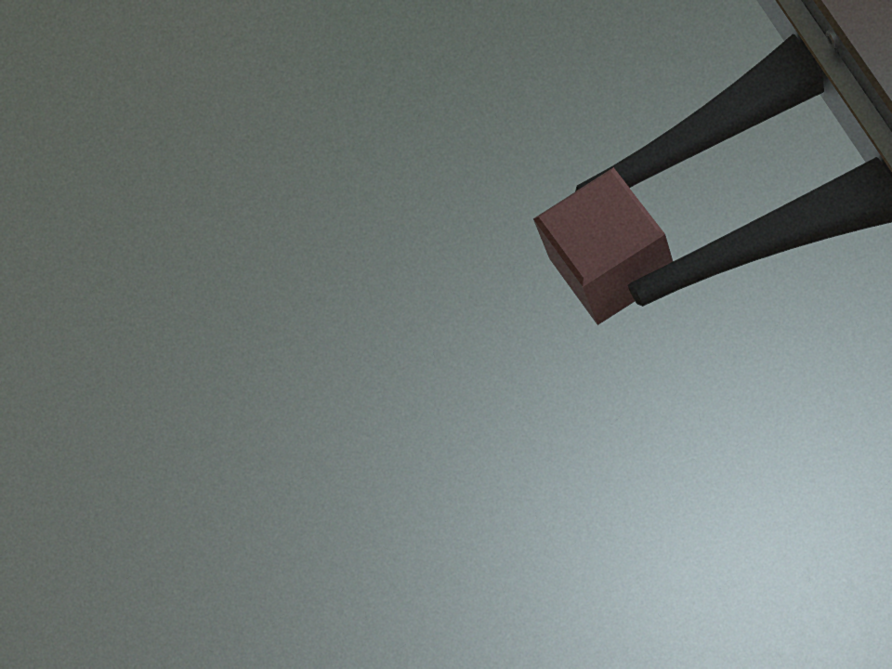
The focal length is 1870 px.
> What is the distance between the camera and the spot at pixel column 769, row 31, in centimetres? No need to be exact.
Approx. 166 centimetres
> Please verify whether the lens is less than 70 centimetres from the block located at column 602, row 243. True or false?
True
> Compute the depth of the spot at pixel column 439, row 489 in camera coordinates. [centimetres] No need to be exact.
Approx. 152 centimetres
